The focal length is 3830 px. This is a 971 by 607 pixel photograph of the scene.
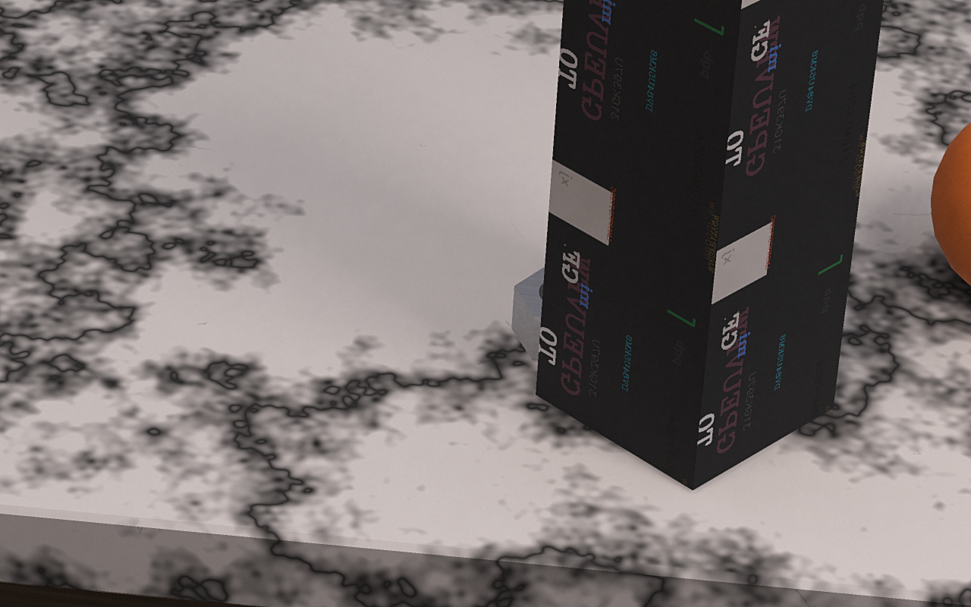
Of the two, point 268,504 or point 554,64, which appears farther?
point 554,64

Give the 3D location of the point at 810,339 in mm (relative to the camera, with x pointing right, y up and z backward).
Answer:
(101, -11, -1196)

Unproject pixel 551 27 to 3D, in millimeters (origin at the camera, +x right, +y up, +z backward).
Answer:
(25, 102, -1421)

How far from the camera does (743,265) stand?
3.769ft

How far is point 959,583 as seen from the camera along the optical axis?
1153 mm

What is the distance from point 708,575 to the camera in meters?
1.151

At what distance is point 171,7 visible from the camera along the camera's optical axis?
1.419 meters

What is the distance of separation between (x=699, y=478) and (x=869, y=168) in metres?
0.206

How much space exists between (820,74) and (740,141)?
0.118ft

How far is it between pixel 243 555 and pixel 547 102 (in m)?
0.277

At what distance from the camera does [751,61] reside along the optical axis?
1105 millimetres

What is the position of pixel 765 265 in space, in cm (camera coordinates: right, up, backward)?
(8.4, 1.1, -115.8)

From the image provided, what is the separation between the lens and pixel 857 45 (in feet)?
3.746

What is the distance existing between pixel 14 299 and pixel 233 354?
0.254 ft

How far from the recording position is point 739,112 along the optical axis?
1.111m

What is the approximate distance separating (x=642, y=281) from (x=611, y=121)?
0.052 meters

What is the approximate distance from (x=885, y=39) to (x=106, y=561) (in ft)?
1.346

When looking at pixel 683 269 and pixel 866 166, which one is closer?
pixel 683 269

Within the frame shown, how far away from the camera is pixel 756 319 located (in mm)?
1167

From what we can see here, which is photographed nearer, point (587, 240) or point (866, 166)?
point (587, 240)

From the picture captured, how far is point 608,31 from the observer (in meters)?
1.133
